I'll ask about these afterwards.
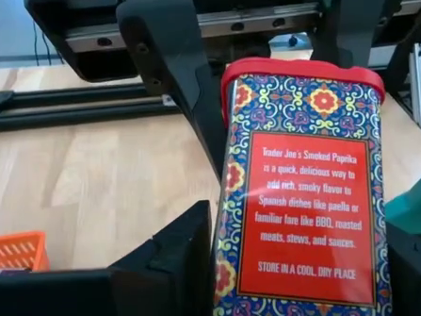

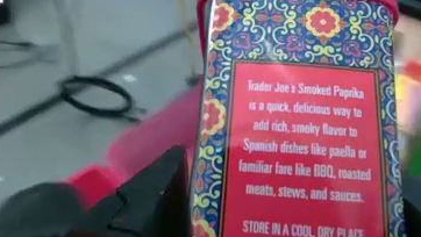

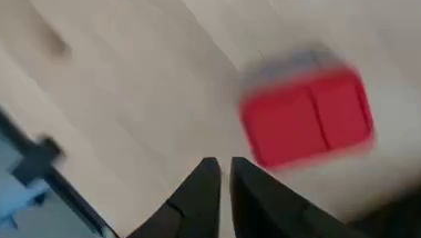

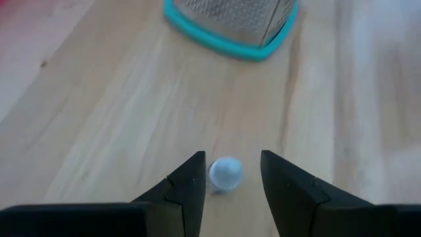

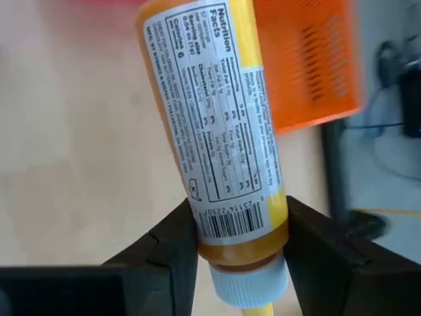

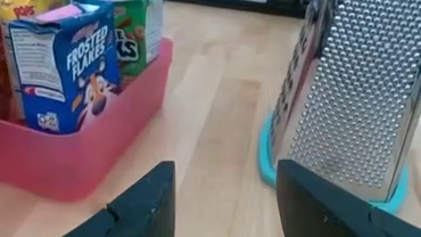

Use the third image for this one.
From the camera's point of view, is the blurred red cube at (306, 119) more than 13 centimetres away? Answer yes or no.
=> yes
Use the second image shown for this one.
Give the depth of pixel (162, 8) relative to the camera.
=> 227.0 centimetres
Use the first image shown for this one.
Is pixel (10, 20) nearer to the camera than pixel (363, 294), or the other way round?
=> pixel (363, 294)
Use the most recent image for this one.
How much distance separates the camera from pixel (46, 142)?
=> 23.7 centimetres
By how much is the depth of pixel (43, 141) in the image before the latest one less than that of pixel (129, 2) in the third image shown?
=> 8.0 centimetres
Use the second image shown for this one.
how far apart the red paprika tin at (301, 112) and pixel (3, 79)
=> 195.0 centimetres
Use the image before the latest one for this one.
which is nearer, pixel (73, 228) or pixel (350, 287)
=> pixel (350, 287)
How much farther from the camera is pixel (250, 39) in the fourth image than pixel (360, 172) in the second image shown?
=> 12.1 centimetres
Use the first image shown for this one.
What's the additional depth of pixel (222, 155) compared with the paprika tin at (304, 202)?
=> 4.4 centimetres
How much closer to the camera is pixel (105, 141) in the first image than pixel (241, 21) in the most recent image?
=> 16.0 centimetres
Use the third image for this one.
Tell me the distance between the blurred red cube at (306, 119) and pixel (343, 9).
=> 10.8 centimetres
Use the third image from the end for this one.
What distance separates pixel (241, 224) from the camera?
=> 14.0 centimetres
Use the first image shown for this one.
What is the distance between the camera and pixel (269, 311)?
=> 6.2 centimetres
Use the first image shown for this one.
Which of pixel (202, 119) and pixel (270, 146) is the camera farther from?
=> pixel (202, 119)
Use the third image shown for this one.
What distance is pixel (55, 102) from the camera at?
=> 30.1 centimetres
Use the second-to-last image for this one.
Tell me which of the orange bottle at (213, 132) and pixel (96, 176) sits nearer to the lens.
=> the orange bottle at (213, 132)
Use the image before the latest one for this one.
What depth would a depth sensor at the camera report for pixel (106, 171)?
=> 20.9 centimetres
